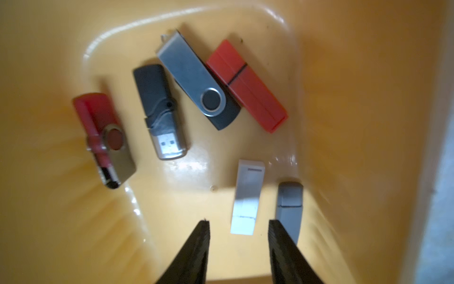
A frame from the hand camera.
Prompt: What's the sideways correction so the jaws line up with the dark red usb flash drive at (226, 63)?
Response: left by 0.4 centimetres

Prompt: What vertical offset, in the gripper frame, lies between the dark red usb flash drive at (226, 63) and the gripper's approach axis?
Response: up by 8.3 centimetres

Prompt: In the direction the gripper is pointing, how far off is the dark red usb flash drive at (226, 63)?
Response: about 3.4 centimetres

